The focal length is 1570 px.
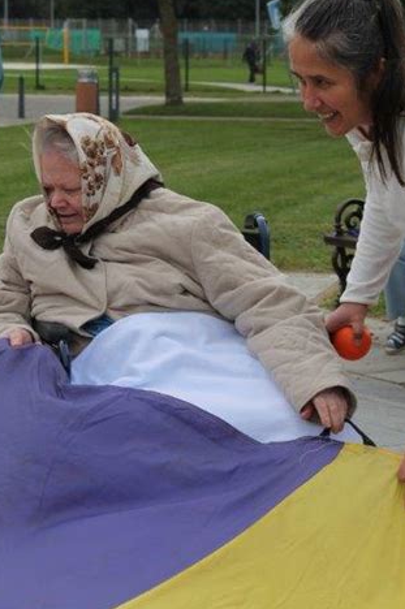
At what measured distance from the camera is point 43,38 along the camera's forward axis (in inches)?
2938

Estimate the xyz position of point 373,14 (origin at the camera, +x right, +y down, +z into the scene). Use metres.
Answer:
(0.38, -0.64, 3.47)

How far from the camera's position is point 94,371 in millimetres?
4244

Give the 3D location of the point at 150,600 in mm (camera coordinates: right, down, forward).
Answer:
(-114, 647, 3425)

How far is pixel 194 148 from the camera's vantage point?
20612 mm

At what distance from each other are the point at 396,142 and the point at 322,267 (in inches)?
289

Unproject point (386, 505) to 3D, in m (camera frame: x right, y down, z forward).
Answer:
(0.42, 0.46, 3.54)

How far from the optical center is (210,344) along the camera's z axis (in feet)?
13.9

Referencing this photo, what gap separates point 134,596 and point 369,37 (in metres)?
1.34

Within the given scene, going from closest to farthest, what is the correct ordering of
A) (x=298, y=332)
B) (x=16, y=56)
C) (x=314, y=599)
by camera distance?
1. (x=314, y=599)
2. (x=298, y=332)
3. (x=16, y=56)

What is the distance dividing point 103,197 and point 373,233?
32.4 inches

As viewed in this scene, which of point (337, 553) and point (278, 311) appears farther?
point (278, 311)

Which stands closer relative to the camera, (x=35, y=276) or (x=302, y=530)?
(x=302, y=530)

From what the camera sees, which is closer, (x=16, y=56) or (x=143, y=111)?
(x=143, y=111)

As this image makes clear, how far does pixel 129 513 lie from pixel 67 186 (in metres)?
1.20

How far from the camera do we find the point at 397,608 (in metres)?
3.39

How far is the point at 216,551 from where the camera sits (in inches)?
138

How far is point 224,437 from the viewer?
3785 mm

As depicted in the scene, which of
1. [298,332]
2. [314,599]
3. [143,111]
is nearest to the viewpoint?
[314,599]

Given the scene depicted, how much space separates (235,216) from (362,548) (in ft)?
31.9

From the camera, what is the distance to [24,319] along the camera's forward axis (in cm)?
462

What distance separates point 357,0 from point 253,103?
1194 inches

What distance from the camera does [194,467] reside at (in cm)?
372
